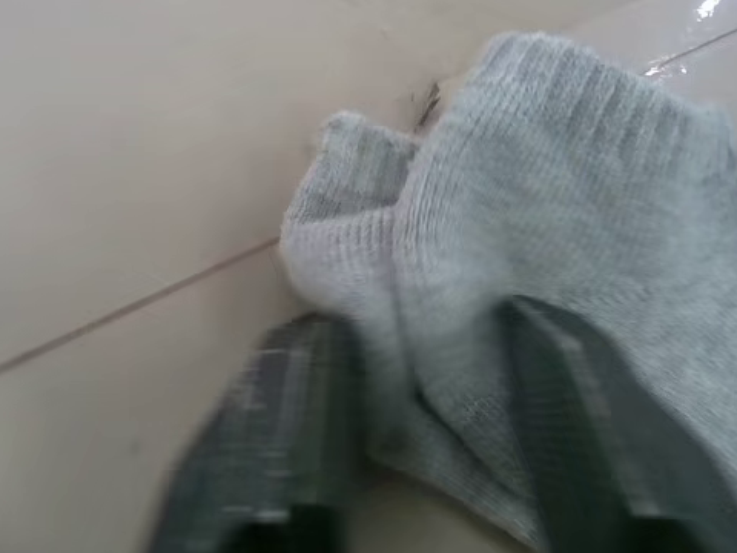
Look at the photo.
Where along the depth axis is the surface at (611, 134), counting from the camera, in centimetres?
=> Roughly 10 cm from the viewpoint.
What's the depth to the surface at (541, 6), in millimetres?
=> Depth: 153 mm.
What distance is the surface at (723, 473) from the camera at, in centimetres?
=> Approximately 6 cm.
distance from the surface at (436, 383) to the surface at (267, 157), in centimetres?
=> I get 5 cm.
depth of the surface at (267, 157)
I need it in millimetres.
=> Maybe 112 mm.
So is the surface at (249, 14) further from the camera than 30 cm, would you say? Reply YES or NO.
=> NO
